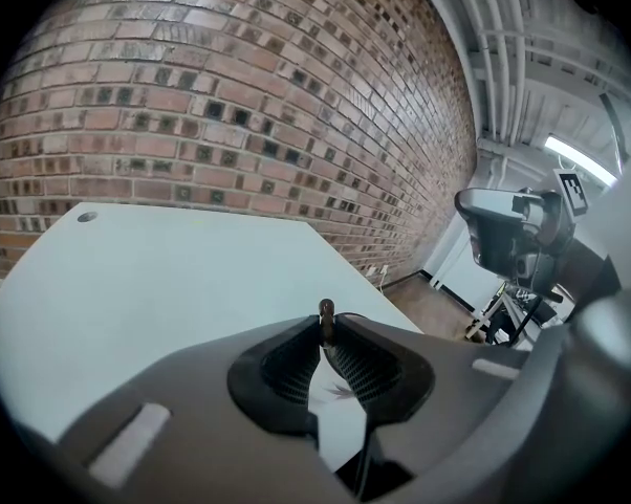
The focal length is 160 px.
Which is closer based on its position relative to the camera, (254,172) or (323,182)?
(254,172)

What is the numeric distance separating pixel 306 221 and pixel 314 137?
0.33 metres

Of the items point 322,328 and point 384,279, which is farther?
point 384,279

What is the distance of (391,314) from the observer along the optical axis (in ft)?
1.10

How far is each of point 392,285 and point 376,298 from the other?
193.2 centimetres

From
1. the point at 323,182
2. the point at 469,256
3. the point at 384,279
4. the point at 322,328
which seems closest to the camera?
the point at 322,328

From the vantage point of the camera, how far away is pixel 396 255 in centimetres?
146.6

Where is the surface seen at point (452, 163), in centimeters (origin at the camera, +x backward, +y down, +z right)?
(-114.5, -88.0, 138.9)

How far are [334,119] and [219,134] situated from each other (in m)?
0.38

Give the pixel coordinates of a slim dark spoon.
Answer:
[327,311]

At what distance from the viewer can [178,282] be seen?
211mm

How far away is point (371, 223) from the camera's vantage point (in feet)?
3.03

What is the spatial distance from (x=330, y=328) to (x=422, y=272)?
11.165 ft

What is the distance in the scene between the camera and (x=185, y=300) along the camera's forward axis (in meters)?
0.20

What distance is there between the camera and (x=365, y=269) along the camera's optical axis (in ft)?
4.05

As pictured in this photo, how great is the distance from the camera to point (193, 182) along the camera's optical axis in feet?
1.18

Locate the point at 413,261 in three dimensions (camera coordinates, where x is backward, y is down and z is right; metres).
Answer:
(-2.018, 0.149, 1.384)

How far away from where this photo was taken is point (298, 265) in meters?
0.38
